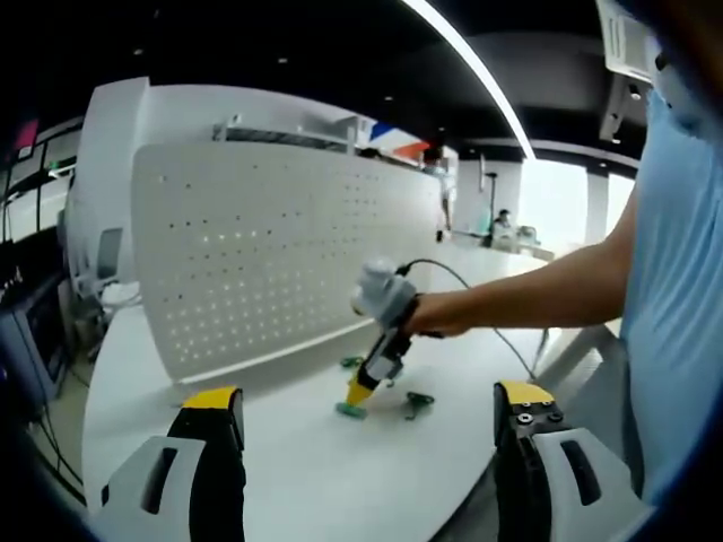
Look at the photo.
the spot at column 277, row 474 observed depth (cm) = 18.9
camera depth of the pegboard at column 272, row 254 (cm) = 36.9
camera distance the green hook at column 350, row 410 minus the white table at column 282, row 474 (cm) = 11.0
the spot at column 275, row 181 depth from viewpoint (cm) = 33.7
